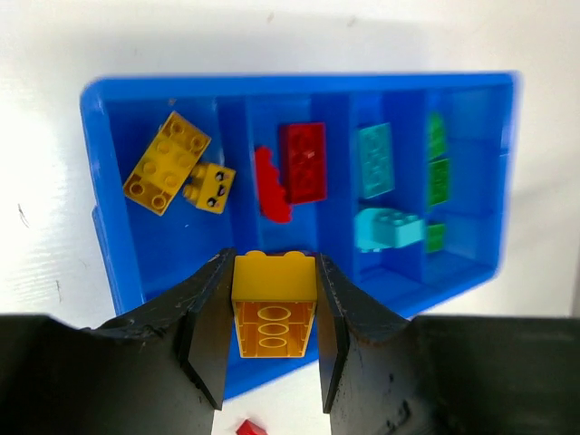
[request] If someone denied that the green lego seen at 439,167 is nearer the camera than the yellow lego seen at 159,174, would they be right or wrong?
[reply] Right
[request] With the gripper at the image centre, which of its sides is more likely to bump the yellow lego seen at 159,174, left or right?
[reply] Left
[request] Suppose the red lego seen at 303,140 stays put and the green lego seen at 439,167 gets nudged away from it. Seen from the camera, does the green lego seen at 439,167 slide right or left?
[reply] Right
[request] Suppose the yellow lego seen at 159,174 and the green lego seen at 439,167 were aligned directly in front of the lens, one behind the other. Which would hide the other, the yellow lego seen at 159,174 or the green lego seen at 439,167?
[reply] The yellow lego
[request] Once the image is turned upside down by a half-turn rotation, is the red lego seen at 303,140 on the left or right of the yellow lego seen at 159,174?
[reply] Left
